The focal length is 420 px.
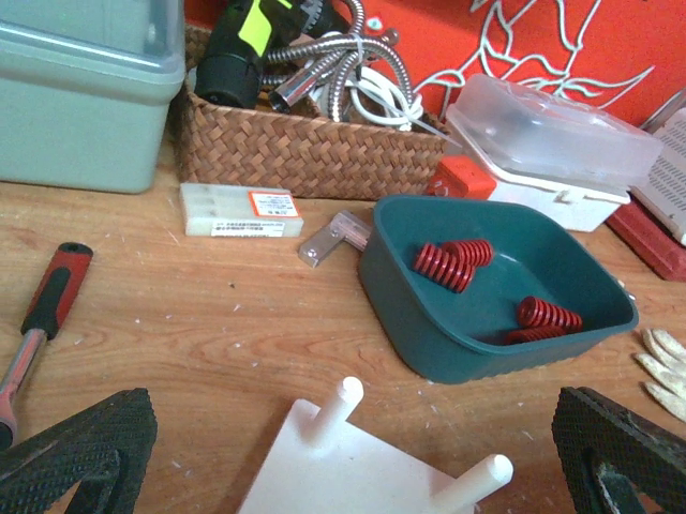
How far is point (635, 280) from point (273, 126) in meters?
0.528

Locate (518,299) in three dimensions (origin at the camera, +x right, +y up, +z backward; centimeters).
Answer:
(17.2, -3.8, -42.7)

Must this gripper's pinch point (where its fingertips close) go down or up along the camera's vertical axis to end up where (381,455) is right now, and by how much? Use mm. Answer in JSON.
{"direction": "down", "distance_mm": 78}

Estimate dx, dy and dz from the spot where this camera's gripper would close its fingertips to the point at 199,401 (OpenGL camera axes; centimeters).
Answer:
(-8.8, -4.7, -14.5)

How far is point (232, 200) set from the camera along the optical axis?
35.1 cm

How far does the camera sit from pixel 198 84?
32.2 cm

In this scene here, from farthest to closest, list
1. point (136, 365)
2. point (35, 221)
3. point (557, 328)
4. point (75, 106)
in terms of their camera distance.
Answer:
point (557, 328) → point (35, 221) → point (75, 106) → point (136, 365)

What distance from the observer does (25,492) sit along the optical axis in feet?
0.198

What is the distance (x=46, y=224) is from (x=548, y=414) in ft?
1.320

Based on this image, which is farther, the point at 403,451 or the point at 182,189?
the point at 182,189

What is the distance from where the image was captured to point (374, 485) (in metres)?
0.227

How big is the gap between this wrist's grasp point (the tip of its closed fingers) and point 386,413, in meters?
0.198

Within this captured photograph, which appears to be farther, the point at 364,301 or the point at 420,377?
the point at 364,301

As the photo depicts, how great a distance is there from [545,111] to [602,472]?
0.473m

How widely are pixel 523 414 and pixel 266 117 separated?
311mm

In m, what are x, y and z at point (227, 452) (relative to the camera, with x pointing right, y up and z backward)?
(-0.067, -0.104, -0.226)

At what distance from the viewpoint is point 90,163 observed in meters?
0.300

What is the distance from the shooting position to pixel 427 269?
0.387 meters

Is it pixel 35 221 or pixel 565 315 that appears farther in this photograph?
pixel 565 315

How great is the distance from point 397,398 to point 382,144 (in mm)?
235

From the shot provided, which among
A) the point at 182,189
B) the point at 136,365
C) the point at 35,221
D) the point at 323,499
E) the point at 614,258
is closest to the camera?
the point at 323,499

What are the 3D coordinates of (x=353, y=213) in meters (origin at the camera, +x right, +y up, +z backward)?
(0.003, 0.050, -0.436)

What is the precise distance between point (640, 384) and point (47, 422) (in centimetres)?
47.9

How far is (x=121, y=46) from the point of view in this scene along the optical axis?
0.843 ft

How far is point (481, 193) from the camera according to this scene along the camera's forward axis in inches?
18.37

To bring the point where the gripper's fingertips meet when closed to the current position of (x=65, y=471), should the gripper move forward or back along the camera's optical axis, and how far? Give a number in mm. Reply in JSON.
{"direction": "back", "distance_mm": 27}

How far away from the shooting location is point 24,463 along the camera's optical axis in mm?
61
